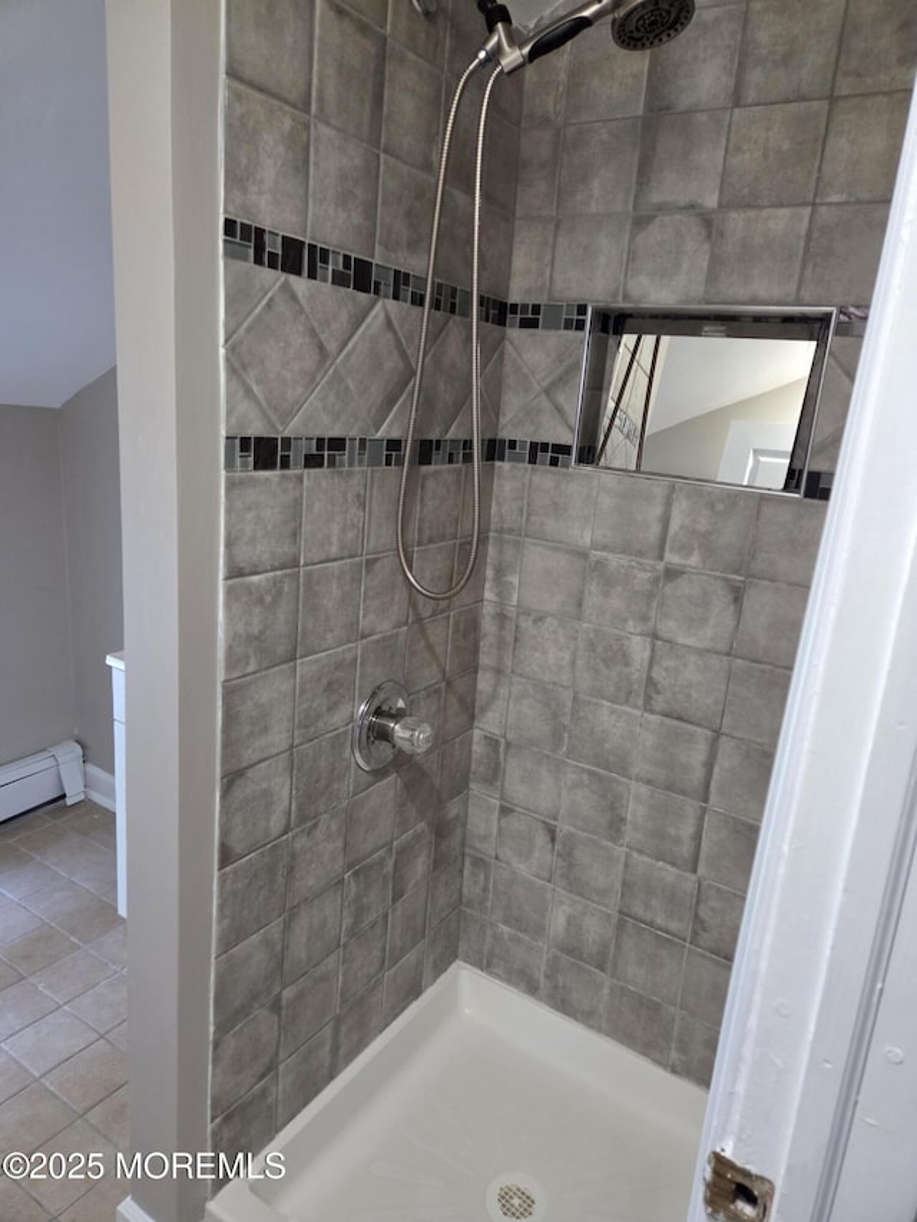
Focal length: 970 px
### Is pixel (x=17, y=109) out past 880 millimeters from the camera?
Yes

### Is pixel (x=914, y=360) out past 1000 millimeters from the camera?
No

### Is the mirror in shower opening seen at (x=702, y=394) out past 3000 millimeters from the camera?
No

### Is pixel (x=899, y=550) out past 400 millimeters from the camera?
Yes

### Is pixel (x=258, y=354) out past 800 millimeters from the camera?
Yes

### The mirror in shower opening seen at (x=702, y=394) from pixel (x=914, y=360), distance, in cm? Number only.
104.3

